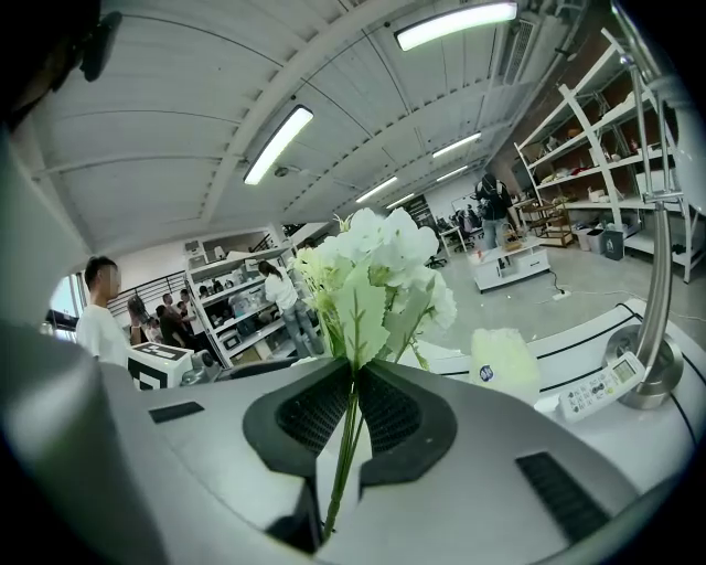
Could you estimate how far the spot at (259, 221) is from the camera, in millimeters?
3415 mm.
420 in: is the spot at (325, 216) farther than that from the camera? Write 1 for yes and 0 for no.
0
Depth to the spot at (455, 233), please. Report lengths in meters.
About 4.555 m.
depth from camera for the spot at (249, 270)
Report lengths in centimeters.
246.0 cm, roughly.
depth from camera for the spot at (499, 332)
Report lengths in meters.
0.241 m, roughly.
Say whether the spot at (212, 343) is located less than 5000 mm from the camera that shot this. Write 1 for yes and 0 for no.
1
